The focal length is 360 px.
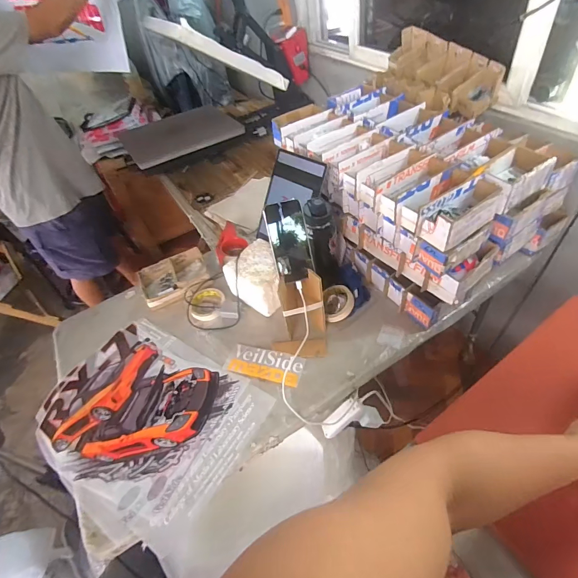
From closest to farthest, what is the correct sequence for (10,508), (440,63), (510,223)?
(510,223)
(440,63)
(10,508)

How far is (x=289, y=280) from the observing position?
77.3 centimetres

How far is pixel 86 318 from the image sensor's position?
1.055m

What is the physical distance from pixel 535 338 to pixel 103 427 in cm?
88.9

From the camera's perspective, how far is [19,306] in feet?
7.173

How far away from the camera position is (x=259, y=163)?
156.4 cm

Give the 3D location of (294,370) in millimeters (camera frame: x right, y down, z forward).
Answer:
(17, 184, 829)

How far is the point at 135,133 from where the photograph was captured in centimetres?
156.4

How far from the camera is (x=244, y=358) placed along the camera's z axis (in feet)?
2.869

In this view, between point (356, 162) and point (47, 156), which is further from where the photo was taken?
point (47, 156)

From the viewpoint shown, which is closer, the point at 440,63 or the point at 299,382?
the point at 299,382

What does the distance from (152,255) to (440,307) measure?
6.626 feet

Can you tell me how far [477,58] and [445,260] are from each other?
0.690 metres

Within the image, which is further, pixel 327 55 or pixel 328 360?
pixel 327 55

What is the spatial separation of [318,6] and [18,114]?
1.299 metres

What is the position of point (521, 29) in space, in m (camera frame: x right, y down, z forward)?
(0.599, -0.668, 0.836)

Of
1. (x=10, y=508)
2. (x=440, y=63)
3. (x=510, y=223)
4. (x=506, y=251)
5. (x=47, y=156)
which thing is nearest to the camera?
(x=510, y=223)

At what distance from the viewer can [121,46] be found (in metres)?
1.324

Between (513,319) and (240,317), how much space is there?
2.785 feet

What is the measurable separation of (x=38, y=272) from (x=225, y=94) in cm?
152.2

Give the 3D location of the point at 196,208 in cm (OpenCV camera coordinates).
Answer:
(-35.1, -31.2, 138.9)

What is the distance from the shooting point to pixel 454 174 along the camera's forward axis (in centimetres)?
73.2

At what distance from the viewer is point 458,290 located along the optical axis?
0.759 m
